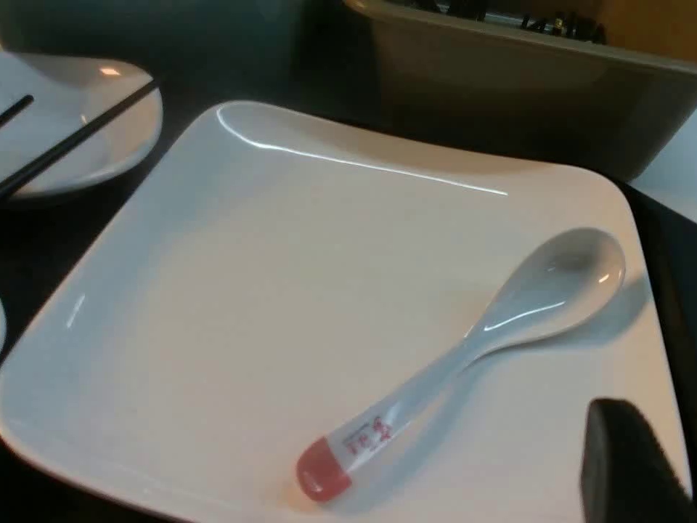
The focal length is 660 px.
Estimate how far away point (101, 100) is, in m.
0.36
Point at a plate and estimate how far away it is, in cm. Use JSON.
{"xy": [306, 253], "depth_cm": 31.3}
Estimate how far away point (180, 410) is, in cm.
24.2
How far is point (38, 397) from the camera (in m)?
0.23
